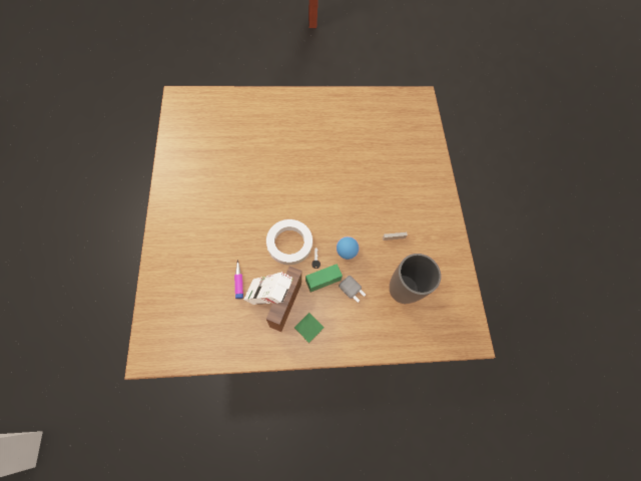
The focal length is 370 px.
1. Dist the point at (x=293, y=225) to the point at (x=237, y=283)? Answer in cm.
around 20 centimeters
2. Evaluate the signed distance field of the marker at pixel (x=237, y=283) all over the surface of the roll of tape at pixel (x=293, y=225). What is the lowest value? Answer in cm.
around 8 centimeters
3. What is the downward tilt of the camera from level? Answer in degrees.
around 67°
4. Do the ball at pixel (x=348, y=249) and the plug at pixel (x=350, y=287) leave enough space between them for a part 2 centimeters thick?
yes
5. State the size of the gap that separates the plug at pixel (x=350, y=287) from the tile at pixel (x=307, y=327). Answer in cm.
around 9 centimeters
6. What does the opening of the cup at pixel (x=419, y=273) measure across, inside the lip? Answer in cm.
around 8 centimeters
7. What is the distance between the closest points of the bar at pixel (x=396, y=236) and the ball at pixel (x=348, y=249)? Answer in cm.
around 8 centimeters
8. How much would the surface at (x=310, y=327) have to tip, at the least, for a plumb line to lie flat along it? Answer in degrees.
around 90°
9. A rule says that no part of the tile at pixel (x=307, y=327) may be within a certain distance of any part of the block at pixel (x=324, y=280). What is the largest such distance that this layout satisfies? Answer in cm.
around 5 centimeters
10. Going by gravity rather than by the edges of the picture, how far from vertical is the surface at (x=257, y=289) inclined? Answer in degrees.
around 28°
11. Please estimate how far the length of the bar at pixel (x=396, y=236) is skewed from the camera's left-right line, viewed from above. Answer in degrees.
around 7°
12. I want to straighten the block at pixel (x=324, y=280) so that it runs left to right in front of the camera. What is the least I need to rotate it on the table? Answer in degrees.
around 23°
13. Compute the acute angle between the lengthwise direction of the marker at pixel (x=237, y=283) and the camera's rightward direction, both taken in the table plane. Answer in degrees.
around 83°
